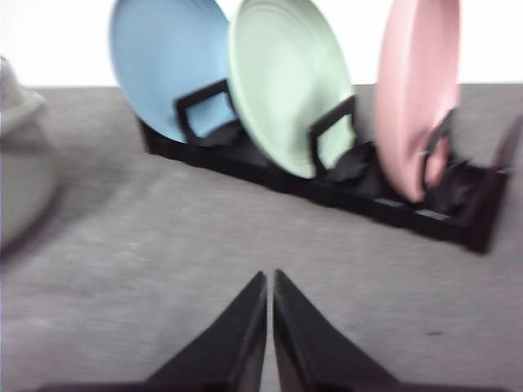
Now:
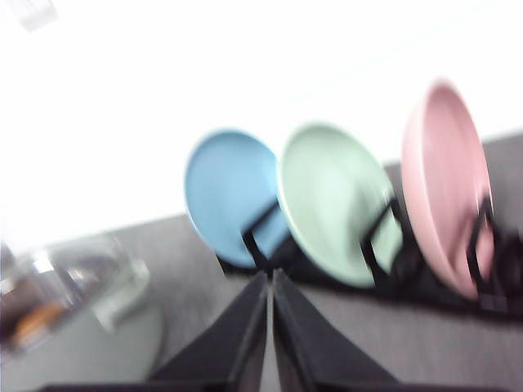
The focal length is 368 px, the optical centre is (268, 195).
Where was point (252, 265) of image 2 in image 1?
[181, 143]
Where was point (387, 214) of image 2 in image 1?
[342, 116]
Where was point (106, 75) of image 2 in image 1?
out of view
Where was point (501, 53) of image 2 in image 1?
out of view
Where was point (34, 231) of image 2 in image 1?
out of view
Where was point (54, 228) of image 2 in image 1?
out of view
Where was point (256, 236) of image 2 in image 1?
[191, 115]
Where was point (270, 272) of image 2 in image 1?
[199, 155]
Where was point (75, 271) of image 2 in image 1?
out of view
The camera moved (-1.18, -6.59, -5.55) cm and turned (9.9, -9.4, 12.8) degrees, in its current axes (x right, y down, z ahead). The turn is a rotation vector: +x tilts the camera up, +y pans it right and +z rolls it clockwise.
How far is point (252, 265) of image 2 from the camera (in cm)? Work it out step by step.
Same point in image 1: (181, 143)
Lens distortion: small
Corrected for the turn = (181, 143) rotated by (-9.9, 9.4, -12.8) degrees = (241, 220)
Disparity in y = 220 - 265 = -45 px
Pixels from centre = 220 - 195 = 25 px
Depth = (focal length * move down - pixels from centre * move ahead) / disparity = (368 * (-6.59) - 25 * (-5.55)) / (-45) = (-2425.12 - (-138.75)) / (-45) = -2286.37 / (-45) = 50.8 cm
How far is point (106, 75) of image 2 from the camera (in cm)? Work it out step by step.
Same point in image 1: out of view, so can't triangulate
Depth: about 77.6 cm
